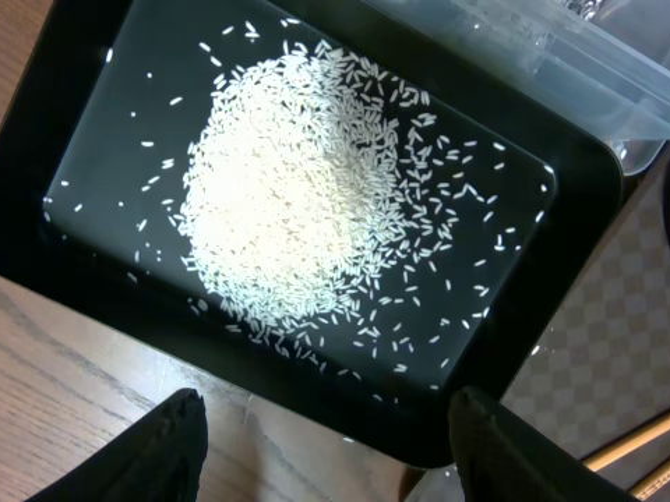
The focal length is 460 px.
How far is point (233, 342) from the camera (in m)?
0.258
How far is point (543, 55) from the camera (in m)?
0.196
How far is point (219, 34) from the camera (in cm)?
23.5
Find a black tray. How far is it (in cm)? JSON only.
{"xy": [64, 255], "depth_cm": 24.7}
